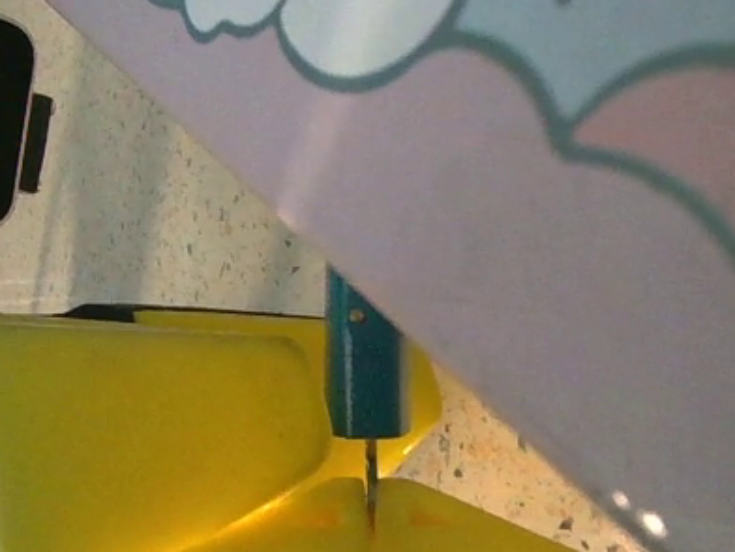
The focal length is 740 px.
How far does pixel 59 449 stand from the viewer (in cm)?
7.2

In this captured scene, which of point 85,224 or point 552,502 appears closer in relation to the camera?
point 552,502

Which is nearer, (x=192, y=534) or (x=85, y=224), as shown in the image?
(x=192, y=534)

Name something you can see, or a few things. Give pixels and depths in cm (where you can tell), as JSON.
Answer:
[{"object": "pale blue cartoon box", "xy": [642, 106]}, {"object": "key", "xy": [372, 462]}, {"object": "padlock", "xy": [359, 359], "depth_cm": 8.9}]

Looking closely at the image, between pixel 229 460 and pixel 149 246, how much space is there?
206mm

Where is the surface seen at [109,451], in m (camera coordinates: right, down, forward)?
(-0.026, 0.018, 0.075)

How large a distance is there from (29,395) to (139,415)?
11mm

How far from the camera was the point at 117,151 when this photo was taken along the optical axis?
0.301 metres

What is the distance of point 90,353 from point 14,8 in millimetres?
447

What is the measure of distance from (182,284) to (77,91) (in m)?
0.146

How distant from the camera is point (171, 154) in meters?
0.254

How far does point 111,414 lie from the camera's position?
0.076 meters

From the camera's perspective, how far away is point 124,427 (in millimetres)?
76

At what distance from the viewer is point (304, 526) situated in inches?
3.09

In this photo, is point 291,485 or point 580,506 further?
point 580,506

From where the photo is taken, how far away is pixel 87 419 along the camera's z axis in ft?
0.243

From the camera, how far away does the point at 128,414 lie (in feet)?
0.251

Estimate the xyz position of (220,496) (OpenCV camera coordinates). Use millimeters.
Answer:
(-17, 25, 83)
